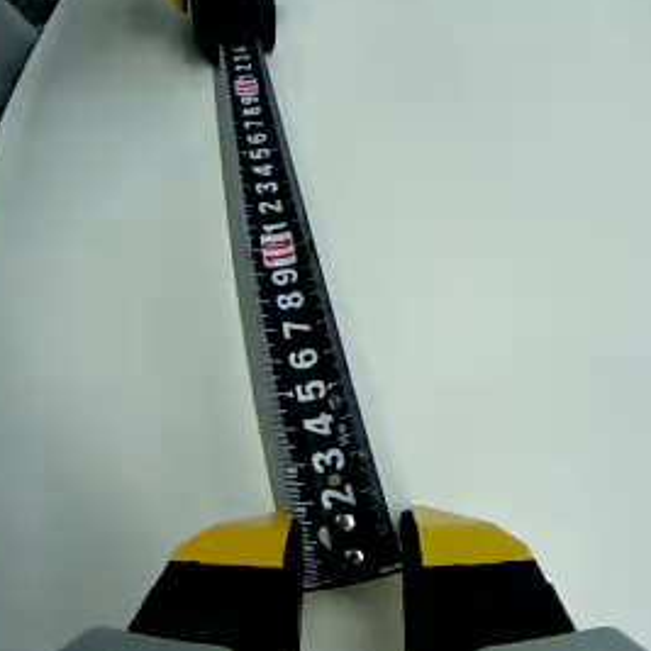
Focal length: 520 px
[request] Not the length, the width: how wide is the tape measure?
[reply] 1.1 in
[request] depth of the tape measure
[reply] 5.3 in
